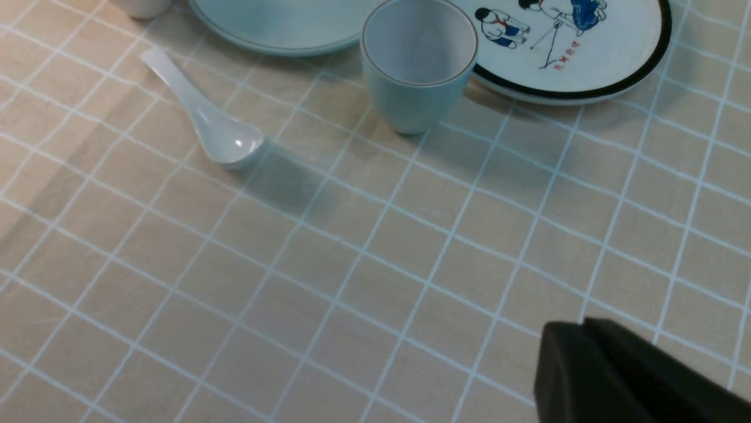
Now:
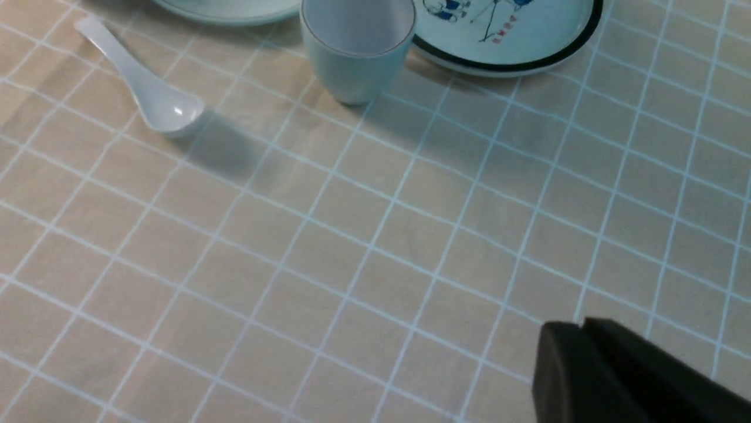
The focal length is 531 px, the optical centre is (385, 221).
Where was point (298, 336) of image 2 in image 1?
[353, 376]
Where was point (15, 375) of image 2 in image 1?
[73, 408]
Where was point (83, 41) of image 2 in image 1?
[148, 72]
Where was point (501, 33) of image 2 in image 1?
[563, 59]
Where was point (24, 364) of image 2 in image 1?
[83, 397]
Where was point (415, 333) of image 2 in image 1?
[475, 379]
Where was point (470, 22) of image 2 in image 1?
[530, 48]
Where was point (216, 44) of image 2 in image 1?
[274, 75]
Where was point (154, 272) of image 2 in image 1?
[211, 305]
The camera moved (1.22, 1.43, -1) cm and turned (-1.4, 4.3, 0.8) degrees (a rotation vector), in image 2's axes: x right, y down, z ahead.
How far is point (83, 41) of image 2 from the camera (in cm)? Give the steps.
Same point in image 1: (148, 72)
Lens distortion: small
Without the rotation = (148, 72) rotated by (1.4, -4.3, -0.8) degrees = (94, 56)
Parallax in y = 56 − 41 = 15 px
Pixels from centre = 56 − 221 = -165 px
Depth = (focal length × move down − pixels from centre × move ahead) ÷ parallax = (531 × 1.43 − (-165) × (-1)) ÷ 15 = (759.33 − 165) ÷ 15 = 594.33 ÷ 15 = 39.6 cm
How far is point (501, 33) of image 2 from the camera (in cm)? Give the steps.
Same point in image 1: (563, 59)
Lens distortion: small
Without the rotation = (563, 59) rotated by (1.4, -4.3, -0.8) degrees = (519, 46)
Parallax in x = 519 − 501 = 18 px
Pixels from centre = 519 − 385 = 134 px
Depth = (focal length × move right − pixels from centre × move ahead) ÷ parallax = (531 × 1.22 − 134 × (-1)) ÷ 18 = (647.82 − (-134)) ÷ 18 = 781.82 ÷ 18 = 43.4 cm
